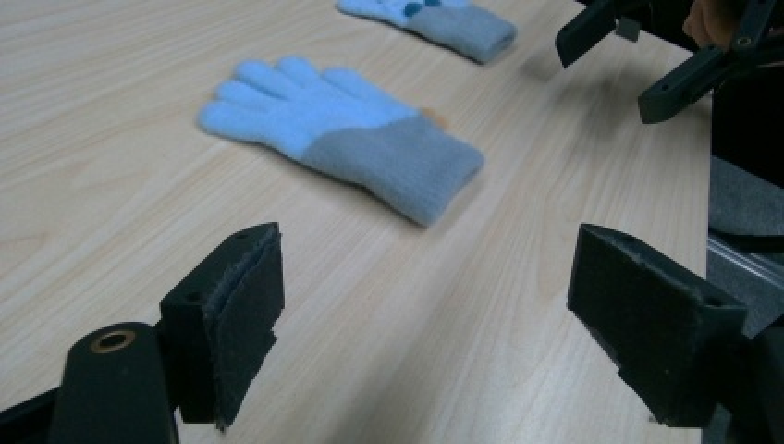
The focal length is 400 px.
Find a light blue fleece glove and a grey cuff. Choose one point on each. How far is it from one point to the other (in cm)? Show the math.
Light blue fleece glove: at (317, 115), depth ≈ 19.5 cm
Grey cuff: at (402, 160), depth ≈ 17.9 cm
Gap across the image ≈ 4.7 cm
Depth gap = 19.5 − 17.9 = 1.6 cm
Straight-line distance = √(gap across the image² + depth gap²) = √(4.7² + 1.6²) = 5.0 cm
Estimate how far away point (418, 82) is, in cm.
25.1
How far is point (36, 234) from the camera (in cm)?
14.2
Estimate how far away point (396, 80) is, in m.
0.247
